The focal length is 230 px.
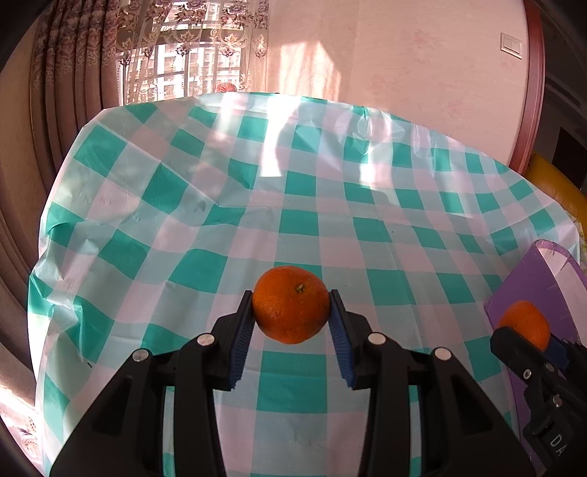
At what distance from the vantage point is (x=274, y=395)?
0.499ft

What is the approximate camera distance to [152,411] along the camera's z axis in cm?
4.6

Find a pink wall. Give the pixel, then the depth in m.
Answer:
[404, 62], 0.621 m

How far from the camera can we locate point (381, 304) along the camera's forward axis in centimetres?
23.2

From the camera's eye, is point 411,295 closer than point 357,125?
Yes

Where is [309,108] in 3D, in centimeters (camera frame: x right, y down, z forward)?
(3.5, -28.0, 41.8)

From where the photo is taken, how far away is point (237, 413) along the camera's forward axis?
0.136 meters

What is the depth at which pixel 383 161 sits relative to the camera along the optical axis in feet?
1.462

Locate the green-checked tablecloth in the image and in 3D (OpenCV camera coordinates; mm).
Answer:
(294, 206), at (3, -58, 371)

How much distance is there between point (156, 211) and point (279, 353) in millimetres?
235

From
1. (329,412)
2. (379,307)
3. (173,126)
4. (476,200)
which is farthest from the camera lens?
(476,200)

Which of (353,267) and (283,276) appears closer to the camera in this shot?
(283,276)

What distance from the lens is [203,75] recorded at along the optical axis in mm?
920

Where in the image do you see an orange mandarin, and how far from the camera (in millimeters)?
(291, 303), 100 millimeters

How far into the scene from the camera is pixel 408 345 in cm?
19.1

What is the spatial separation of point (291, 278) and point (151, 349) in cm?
15.0

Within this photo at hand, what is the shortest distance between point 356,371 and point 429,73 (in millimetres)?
992

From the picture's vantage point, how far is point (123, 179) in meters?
0.215

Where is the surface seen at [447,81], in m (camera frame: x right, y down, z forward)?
(0.576, -0.594, 0.529)

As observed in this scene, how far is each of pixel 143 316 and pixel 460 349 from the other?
0.343 metres
